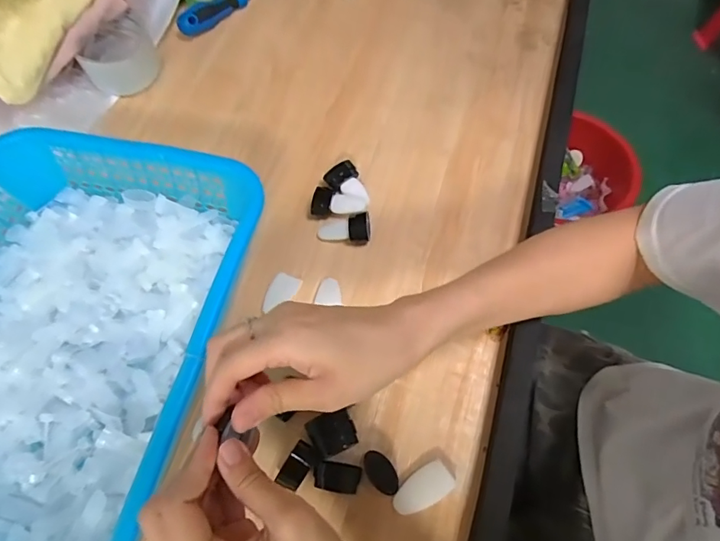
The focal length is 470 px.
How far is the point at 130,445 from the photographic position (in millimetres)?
350

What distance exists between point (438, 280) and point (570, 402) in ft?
0.561

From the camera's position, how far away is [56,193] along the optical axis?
17.87 inches

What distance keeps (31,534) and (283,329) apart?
0.829 feet

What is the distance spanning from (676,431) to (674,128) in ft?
4.373

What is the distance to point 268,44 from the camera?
0.582 m

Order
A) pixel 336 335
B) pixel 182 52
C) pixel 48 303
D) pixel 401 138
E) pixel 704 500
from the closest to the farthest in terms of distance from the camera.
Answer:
pixel 336 335
pixel 704 500
pixel 48 303
pixel 401 138
pixel 182 52

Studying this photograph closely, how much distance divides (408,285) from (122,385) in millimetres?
254

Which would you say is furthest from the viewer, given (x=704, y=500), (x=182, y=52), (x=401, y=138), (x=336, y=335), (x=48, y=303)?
(x=182, y=52)

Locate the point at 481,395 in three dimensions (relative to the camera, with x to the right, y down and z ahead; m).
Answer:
(0.097, 0.100, 0.380)

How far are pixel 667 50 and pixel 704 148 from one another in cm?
36.2

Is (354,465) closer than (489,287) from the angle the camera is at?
No

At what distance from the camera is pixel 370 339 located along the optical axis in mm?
271

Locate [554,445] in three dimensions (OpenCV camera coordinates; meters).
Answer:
(0.178, 0.161, 0.435)

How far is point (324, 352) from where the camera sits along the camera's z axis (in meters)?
0.262

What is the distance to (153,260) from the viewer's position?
417mm

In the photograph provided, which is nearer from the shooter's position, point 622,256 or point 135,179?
point 622,256

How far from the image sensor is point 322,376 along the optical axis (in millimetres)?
268

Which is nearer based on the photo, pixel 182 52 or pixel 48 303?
pixel 48 303

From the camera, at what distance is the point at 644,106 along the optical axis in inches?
56.57

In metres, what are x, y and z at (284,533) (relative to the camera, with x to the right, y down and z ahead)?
(-0.037, 0.129, 0.234)

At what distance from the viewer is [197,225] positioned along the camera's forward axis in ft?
1.406

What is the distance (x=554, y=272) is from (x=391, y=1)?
465 millimetres
